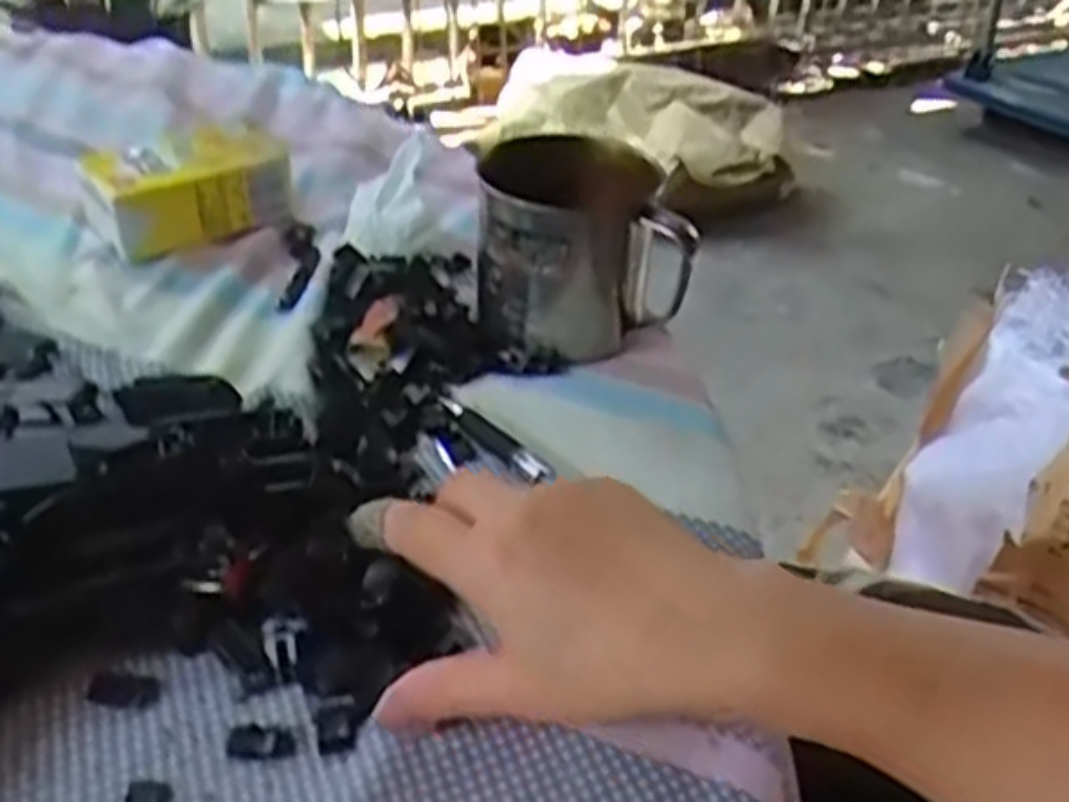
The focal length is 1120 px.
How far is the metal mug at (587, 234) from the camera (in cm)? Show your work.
Opposite edges: (587, 135), (587, 362)
Physical span ≈ 11.5 cm
Span in the image = 362 - 135 = 227 px
Distance = focal length * physical span / span in the image = 1120 * 11.5 / 227 = 56.7 cm
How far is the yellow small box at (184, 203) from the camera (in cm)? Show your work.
Opposite edges: (85, 212), (290, 170)
Physical span ≈ 12.2 cm
Span in the image = sqrt((290 - 85)^2 + (212 - 170)^2) = 209 px
Distance = focal length * physical span / span in the image = 1120 * 12.2 / 209 = 65.4 cm
